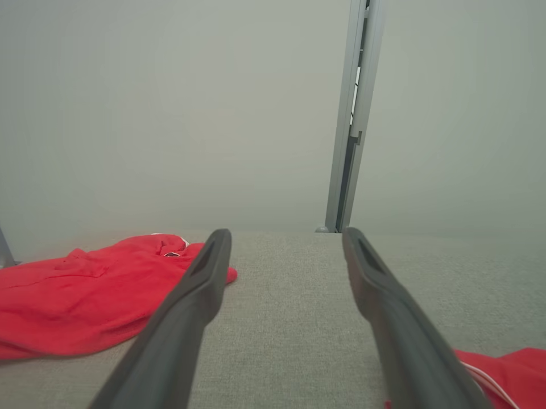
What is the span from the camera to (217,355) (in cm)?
23.5

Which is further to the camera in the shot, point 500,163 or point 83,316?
point 500,163

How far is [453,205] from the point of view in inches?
28.43

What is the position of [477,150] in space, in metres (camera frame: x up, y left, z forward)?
(0.137, -0.511, 0.664)

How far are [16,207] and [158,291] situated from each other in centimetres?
80.4

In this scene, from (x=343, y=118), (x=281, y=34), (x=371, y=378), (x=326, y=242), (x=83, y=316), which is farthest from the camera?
(x=343, y=118)

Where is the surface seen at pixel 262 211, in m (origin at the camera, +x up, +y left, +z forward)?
(-0.019, 0.027, 0.757)

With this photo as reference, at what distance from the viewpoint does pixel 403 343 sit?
0.060 metres

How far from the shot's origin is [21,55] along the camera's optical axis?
0.649 m

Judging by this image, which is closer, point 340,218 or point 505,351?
point 505,351

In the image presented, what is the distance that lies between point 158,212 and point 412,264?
64.8cm

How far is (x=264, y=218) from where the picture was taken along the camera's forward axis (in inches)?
30.10

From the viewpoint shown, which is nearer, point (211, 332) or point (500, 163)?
point (211, 332)

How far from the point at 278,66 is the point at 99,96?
419 millimetres

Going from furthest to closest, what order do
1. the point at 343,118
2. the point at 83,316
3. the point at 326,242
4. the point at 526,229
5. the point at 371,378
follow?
the point at 526,229, the point at 343,118, the point at 326,242, the point at 83,316, the point at 371,378

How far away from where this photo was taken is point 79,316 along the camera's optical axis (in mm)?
248

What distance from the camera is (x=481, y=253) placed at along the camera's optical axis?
40.3 cm

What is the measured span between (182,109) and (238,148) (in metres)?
0.153

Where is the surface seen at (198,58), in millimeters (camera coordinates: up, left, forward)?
(319, 161, 628)

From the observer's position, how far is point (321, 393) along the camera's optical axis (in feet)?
0.664

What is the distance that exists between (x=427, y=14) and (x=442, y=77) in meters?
0.134

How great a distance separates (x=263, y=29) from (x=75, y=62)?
1.400ft

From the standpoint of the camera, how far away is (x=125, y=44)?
24.69 inches
